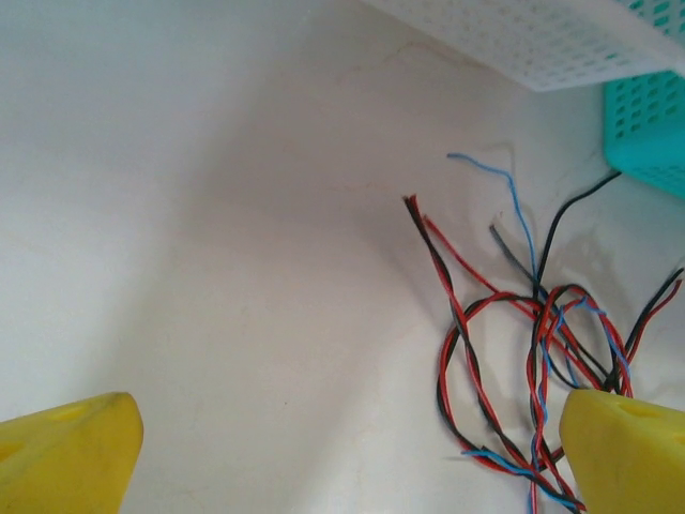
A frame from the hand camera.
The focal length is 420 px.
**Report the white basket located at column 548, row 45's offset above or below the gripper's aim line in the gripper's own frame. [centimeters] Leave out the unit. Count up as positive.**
7.7

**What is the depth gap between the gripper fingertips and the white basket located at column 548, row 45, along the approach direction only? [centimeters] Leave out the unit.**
19.3

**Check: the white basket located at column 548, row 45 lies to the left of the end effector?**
No.

